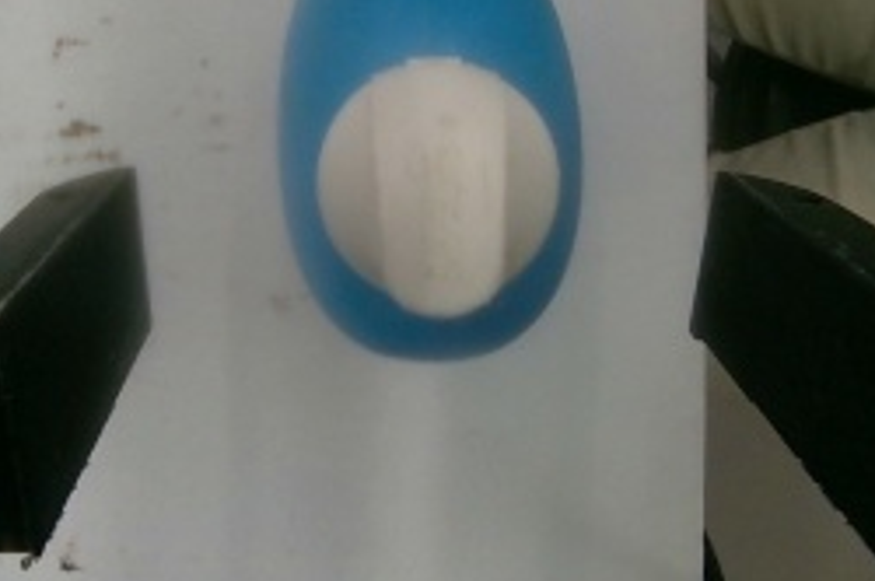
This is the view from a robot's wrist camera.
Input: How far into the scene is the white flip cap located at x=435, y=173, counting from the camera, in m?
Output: 0.096 meters
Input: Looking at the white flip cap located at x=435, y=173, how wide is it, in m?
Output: 0.032 meters
